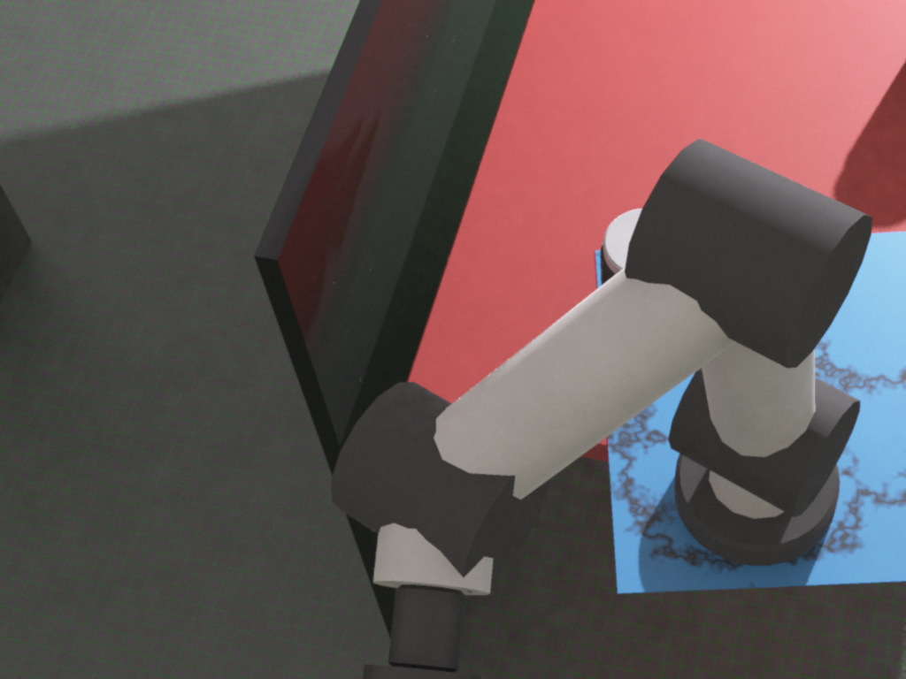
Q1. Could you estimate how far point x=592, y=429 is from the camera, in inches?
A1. 38.2 inches

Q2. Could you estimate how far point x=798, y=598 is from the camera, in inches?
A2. 80.2 inches

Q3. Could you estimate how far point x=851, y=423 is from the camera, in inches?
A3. 47.2 inches

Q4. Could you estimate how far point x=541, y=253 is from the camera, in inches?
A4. 57.8 inches

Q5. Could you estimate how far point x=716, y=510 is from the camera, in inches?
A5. 49.7 inches

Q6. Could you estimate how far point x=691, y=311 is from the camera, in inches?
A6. 36.1 inches

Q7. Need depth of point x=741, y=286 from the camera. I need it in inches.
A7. 35.0 inches

